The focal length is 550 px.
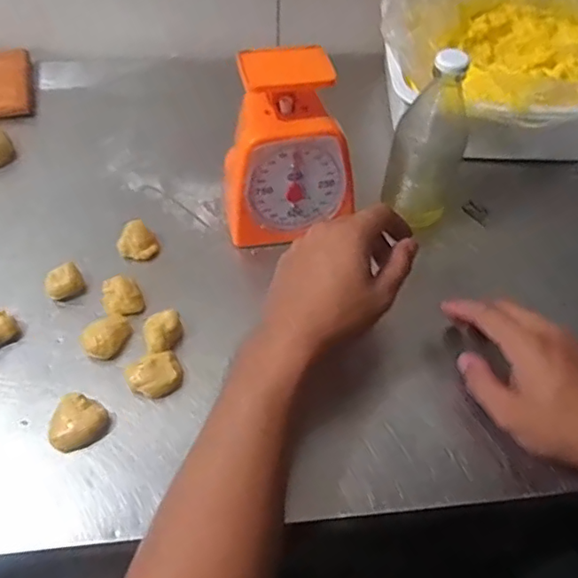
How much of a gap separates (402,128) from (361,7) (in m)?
0.246

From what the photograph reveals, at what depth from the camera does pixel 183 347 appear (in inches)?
18.46

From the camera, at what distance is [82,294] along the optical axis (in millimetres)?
500

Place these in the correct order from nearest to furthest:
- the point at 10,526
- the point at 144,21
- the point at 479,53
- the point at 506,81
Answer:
1. the point at 10,526
2. the point at 506,81
3. the point at 479,53
4. the point at 144,21

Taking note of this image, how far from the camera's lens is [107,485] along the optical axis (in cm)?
39.8

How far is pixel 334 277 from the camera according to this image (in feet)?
1.263

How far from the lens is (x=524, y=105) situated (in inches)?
21.75

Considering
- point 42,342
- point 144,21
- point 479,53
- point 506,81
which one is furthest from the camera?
point 144,21

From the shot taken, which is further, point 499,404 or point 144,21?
point 144,21

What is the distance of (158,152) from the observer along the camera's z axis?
617 millimetres

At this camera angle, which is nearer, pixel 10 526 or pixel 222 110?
pixel 10 526

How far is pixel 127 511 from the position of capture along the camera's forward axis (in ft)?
1.269

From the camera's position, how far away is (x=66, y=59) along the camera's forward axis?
28.58 inches

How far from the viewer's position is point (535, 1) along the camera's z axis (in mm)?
669

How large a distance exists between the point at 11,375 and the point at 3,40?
483mm

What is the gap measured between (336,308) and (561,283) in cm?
26.7

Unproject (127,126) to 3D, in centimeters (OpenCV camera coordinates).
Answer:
(-18.9, -19.0, 64.2)

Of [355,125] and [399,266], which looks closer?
[399,266]

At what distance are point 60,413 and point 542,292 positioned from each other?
0.433 meters

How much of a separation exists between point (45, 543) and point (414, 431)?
0.275 meters

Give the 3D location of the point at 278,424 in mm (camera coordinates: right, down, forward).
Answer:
(-7, 88, 357)

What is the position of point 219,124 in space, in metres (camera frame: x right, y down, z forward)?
(-0.080, -0.189, 0.632)

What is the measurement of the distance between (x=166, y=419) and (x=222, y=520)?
12.4cm
